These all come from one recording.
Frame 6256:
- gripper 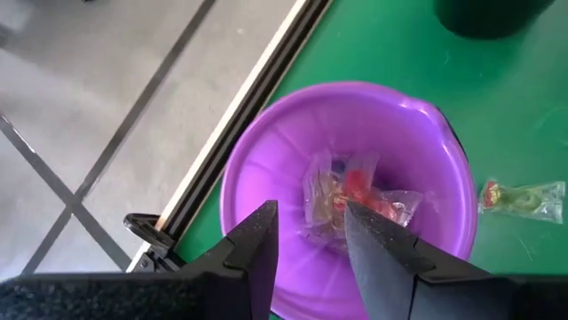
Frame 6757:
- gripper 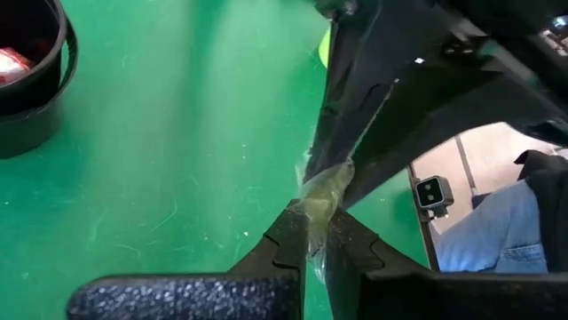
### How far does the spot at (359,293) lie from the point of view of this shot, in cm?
5.9

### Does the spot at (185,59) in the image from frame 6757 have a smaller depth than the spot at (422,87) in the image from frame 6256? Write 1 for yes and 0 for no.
0

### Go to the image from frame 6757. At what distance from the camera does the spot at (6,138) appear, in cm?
22.4

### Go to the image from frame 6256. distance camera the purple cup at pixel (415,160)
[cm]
22.4

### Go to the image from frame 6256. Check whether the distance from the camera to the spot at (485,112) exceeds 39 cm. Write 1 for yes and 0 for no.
0

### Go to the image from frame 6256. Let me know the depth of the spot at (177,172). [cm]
137.4

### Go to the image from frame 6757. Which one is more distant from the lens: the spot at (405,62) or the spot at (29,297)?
spot at (29,297)

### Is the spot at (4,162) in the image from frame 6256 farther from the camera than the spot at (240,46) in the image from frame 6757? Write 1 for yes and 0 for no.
1

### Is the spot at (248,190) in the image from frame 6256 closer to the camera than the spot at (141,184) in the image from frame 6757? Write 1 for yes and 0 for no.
1

